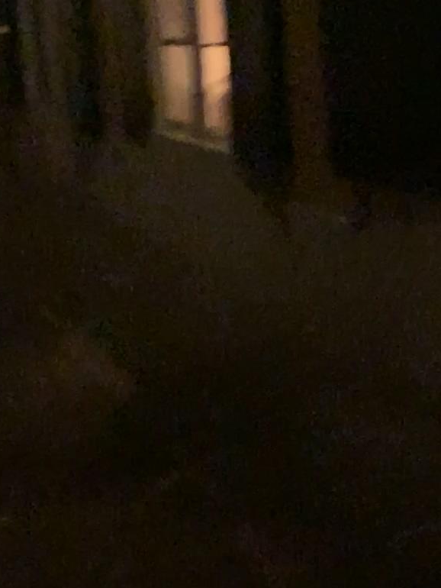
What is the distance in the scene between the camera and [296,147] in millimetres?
4866

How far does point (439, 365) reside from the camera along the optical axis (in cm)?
414

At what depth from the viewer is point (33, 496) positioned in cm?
404

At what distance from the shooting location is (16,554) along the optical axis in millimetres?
3656

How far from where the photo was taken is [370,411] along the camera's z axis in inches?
172

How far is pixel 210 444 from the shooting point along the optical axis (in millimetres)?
4288

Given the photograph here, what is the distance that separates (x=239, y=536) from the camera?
3569 mm
